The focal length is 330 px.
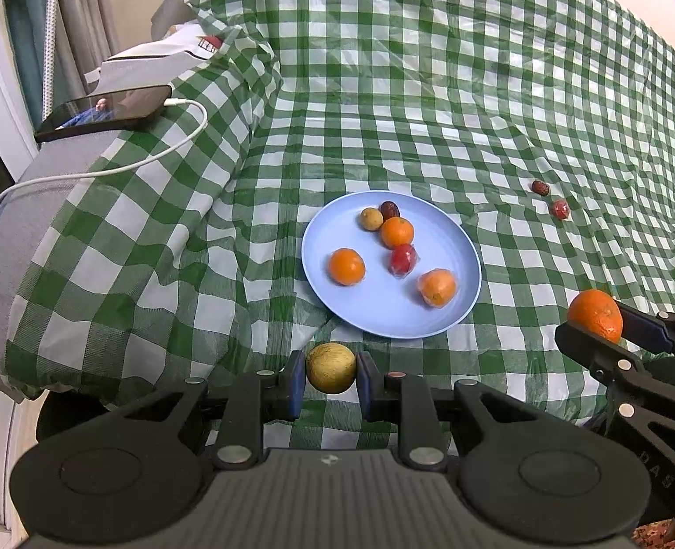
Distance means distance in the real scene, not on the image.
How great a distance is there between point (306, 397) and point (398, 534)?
249 mm

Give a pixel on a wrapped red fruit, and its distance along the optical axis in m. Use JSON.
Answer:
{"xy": [403, 258], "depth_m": 0.340}

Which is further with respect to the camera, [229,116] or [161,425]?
[229,116]

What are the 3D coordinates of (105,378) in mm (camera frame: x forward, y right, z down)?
(160, -146, 65)

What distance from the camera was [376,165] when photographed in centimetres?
47.2

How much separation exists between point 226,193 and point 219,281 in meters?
0.175

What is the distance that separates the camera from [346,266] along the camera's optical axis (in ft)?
1.072

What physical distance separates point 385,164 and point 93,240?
1.331ft

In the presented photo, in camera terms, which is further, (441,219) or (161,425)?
(441,219)

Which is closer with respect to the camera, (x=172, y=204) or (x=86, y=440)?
(x=86, y=440)

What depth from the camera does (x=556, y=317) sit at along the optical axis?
13.08 inches

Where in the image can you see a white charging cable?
[135, 164]

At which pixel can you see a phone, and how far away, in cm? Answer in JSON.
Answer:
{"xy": [105, 111], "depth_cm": 24.3}

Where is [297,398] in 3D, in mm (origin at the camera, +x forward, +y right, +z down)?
(99, -13, 40)

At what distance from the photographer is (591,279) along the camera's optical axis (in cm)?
37.3

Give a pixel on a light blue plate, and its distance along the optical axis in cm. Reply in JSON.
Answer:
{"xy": [430, 311], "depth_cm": 33.2}

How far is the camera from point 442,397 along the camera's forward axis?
0.094m

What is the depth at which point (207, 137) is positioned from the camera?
33.6cm

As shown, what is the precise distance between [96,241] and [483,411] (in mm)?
254

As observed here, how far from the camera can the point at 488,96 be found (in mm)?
569

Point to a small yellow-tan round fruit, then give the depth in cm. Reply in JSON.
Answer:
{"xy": [331, 368], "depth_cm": 12.5}

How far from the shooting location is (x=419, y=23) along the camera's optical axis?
0.492 meters

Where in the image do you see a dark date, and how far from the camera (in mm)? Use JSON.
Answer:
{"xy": [390, 210], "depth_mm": 389}
